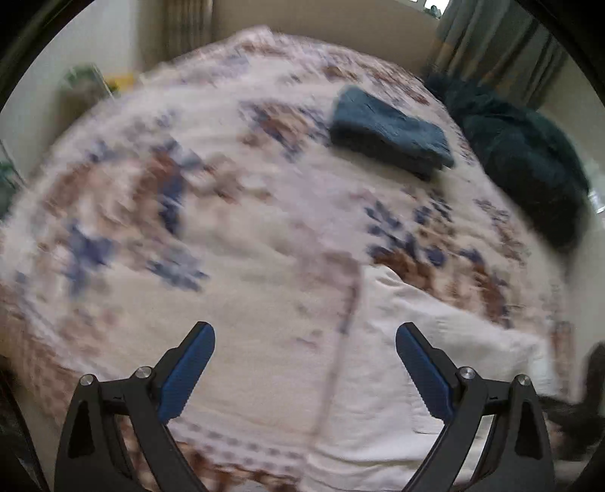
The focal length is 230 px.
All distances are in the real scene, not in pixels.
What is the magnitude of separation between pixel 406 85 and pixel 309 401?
44.51 inches

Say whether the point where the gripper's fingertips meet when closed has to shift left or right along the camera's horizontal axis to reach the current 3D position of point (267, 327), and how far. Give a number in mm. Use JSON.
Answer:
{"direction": "left", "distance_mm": 35}

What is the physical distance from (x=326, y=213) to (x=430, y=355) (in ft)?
0.854

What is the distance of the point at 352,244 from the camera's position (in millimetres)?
305

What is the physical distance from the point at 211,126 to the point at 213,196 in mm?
183

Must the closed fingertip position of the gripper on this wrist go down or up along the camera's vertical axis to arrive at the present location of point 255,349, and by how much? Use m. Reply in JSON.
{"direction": "down", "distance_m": 0.056}

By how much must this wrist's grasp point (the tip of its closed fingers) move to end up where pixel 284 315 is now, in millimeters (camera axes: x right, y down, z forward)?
(-19, 26, 103)

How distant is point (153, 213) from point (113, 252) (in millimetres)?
77

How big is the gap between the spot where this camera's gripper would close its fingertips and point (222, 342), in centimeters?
11.5

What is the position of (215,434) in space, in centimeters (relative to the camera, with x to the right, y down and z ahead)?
(-8.0, 16.2, 15.3)

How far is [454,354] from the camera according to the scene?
22.2 centimetres

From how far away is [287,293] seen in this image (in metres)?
0.247

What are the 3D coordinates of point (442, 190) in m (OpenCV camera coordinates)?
(0.302, -0.142, 0.422)

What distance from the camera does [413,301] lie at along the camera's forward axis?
26.3cm

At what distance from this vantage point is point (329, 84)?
54.6 cm

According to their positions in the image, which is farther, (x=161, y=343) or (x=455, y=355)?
(x=455, y=355)

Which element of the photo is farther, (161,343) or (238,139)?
(238,139)

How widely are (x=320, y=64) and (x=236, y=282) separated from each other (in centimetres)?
85.0

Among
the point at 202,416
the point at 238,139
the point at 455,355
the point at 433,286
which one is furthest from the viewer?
the point at 238,139

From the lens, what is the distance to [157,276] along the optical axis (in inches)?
8.80

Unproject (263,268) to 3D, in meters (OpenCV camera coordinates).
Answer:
(-0.044, 0.013, 0.257)

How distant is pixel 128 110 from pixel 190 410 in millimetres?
625

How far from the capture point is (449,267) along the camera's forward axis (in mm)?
327

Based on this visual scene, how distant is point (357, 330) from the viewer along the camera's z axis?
242mm

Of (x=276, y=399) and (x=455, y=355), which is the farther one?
(x=455, y=355)

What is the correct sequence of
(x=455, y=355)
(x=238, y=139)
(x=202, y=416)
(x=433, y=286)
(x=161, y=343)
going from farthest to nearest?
(x=238, y=139)
(x=433, y=286)
(x=455, y=355)
(x=161, y=343)
(x=202, y=416)

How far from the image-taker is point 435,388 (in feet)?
0.222
